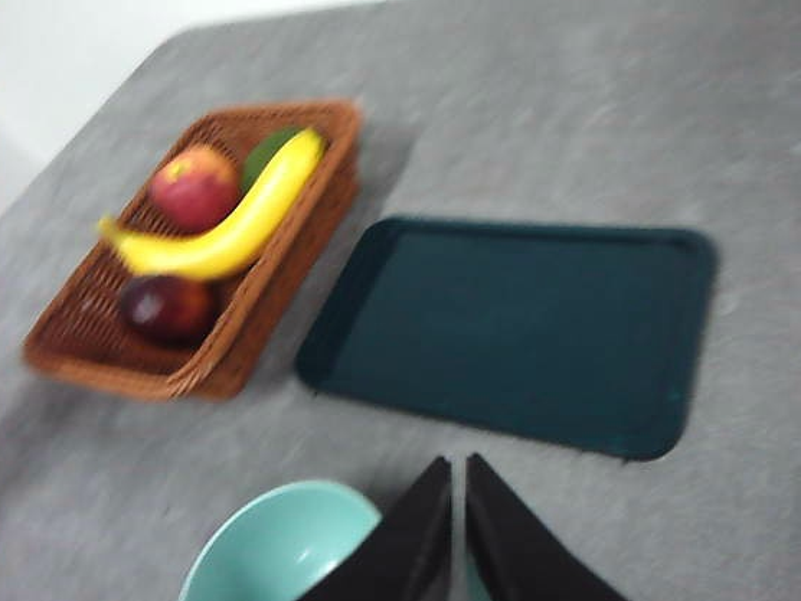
Aligning with the teal bowl at pixel <271, 562>. Lateral correction? Vertical correction? (in centimeters)
Answer: Left 10.4 centimeters, down 18.8 centimeters
Does the dark tray at pixel <516, 329> lie on the left-hand or right-hand side of the gripper?
Answer: Right
How far to go forward till I'm level with the dark tray at pixel <516, 329>? (in centimeters)
Answer: 29.3 centimeters
